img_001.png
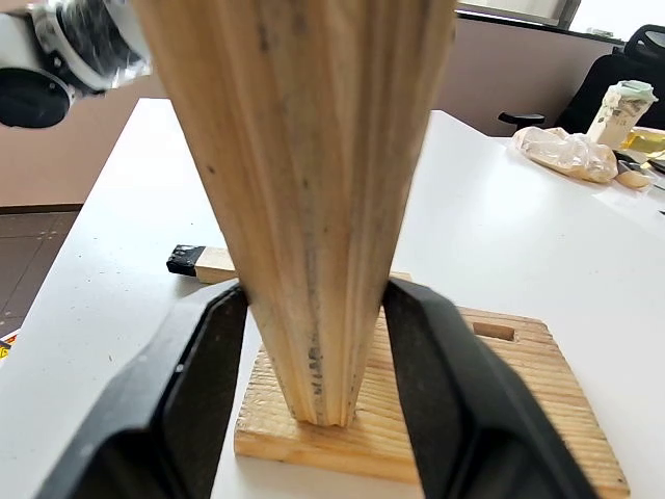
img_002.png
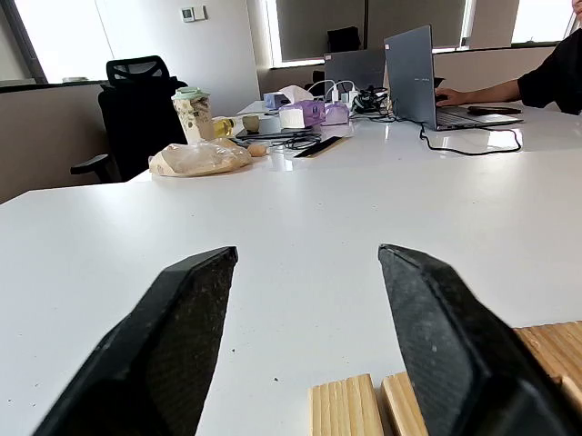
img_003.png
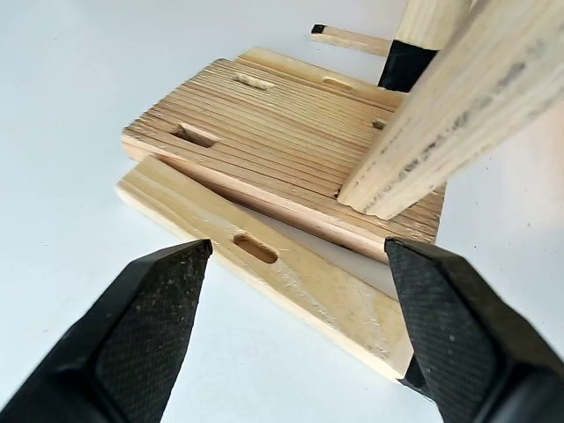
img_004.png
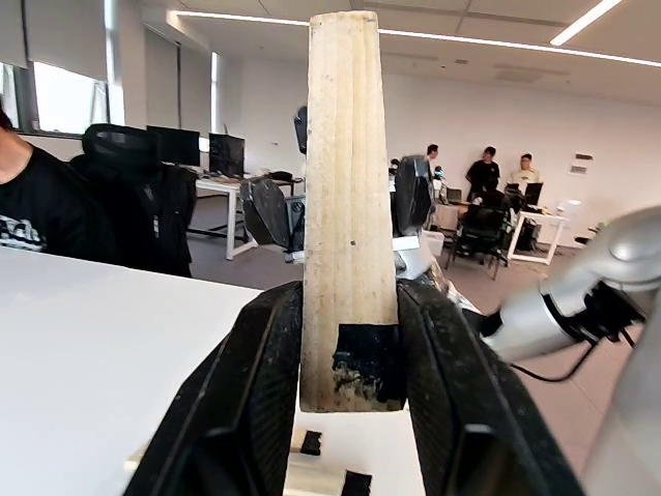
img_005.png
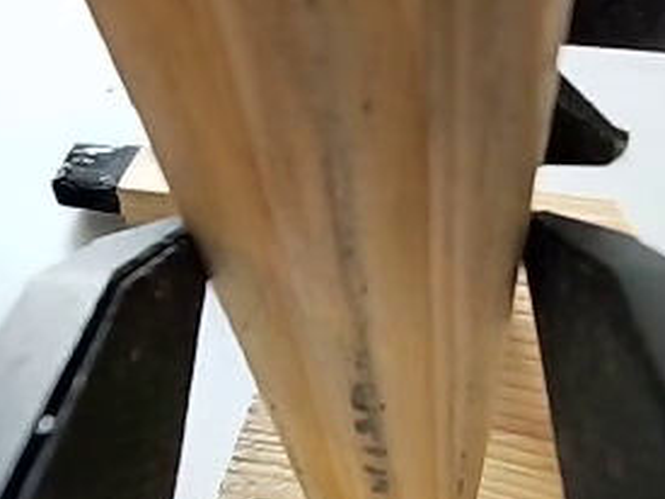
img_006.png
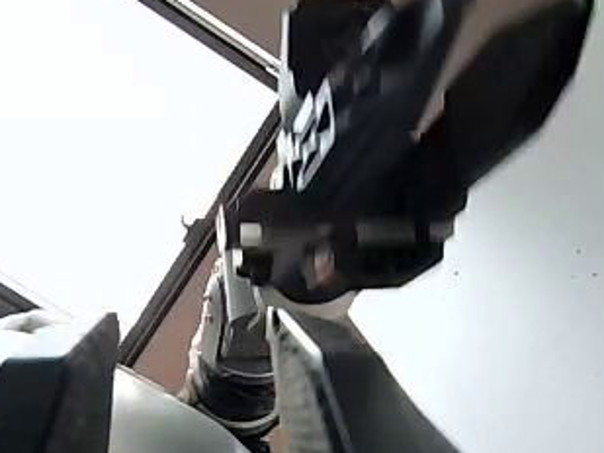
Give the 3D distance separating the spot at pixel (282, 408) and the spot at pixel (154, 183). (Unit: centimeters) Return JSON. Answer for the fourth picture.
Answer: {"estimate_cm": 120.0}
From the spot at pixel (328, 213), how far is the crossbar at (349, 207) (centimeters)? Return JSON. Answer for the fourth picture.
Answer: {"estimate_cm": 0.7}
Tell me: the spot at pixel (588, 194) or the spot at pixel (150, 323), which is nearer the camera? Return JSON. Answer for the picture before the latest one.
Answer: {"estimate": "spot at pixel (150, 323)"}
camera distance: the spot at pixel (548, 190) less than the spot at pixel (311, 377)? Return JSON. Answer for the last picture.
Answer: {"estimate": false}
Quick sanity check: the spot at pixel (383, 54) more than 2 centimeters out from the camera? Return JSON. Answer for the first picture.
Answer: {"estimate": true}
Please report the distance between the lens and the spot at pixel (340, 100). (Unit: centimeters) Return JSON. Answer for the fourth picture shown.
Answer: {"estimate_cm": 11.6}
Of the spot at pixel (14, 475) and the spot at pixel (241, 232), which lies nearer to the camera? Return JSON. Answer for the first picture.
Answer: {"estimate": "spot at pixel (241, 232)"}
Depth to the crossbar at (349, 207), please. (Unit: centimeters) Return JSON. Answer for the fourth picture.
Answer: {"estimate_cm": 9.9}
